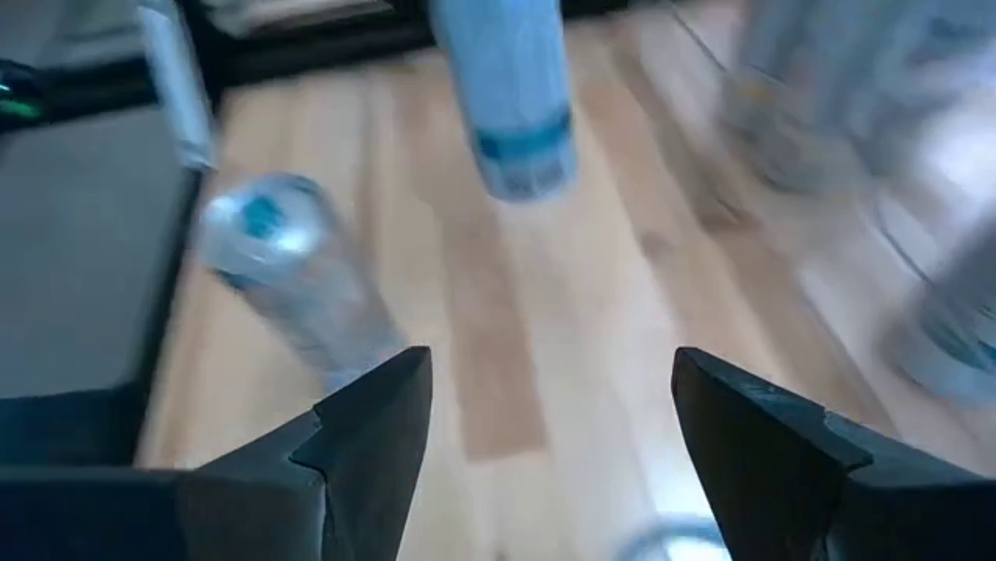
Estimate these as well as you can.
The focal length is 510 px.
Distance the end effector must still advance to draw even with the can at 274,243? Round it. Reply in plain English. The along-axis distance from the fingertips to the can at 274,243 works out to 9 centimeters.
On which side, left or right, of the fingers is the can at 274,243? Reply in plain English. In the photo, the can at 274,243 is found to the left of the gripper.
